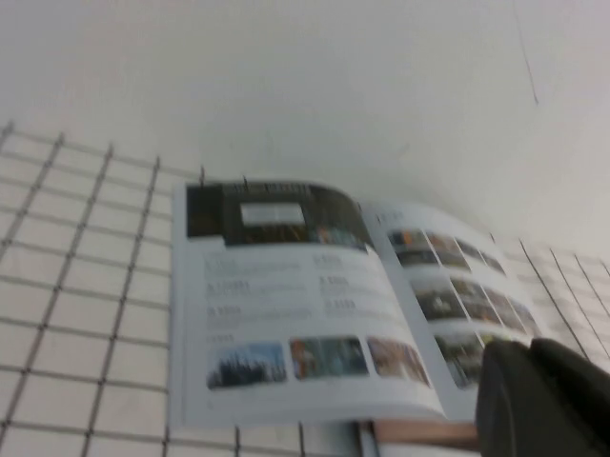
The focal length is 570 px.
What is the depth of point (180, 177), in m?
0.635
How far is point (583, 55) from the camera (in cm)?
63.2
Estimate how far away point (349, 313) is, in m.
0.493
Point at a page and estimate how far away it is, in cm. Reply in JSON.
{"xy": [291, 332], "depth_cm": 46.7}
